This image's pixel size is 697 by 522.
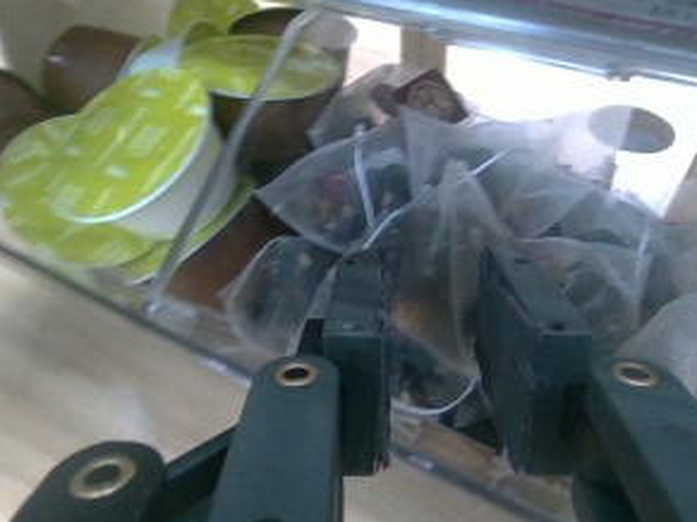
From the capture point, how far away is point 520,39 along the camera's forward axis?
0.323 ft

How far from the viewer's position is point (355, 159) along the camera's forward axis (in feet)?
0.522

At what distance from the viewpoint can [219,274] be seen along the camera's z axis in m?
0.159

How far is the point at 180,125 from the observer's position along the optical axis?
0.146 meters

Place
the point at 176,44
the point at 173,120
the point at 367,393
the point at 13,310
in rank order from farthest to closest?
the point at 13,310, the point at 176,44, the point at 173,120, the point at 367,393

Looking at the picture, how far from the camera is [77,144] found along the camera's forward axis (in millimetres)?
158

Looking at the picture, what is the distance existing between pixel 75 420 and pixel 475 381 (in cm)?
15.2

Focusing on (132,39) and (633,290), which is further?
(132,39)

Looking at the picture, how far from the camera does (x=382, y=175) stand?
157 mm

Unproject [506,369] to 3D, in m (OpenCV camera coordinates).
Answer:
(0.026, 0.018, 0.084)

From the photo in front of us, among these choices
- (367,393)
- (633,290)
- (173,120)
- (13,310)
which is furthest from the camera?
(13,310)

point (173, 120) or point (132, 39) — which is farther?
point (132, 39)

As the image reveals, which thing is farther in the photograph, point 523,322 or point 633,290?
point 633,290

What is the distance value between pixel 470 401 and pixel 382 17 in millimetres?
92

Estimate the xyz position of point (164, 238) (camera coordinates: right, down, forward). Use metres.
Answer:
(-0.051, -0.006, 0.150)

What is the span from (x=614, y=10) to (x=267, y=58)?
117mm

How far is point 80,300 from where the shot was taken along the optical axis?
9.34 inches

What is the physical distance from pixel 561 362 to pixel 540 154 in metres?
0.099

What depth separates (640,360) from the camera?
71 mm

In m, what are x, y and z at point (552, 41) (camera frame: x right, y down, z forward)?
(0.038, -0.041, 0.094)

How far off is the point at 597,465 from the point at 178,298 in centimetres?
11.7

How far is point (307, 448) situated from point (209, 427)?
146mm

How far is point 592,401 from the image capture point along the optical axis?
6.8 centimetres
